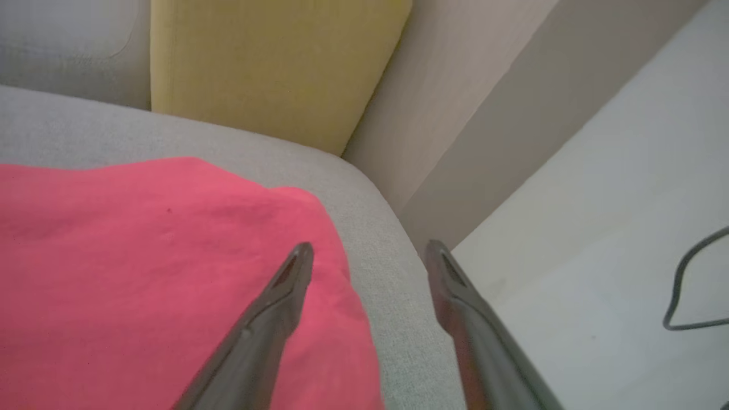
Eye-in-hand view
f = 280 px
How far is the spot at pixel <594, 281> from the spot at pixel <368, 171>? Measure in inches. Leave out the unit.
16

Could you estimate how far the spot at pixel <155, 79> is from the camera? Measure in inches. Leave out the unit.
15

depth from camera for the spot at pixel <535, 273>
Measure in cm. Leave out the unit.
49

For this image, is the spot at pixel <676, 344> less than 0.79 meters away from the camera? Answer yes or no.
Yes

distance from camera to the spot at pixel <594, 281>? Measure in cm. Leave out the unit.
42

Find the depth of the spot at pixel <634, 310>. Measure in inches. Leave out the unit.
15

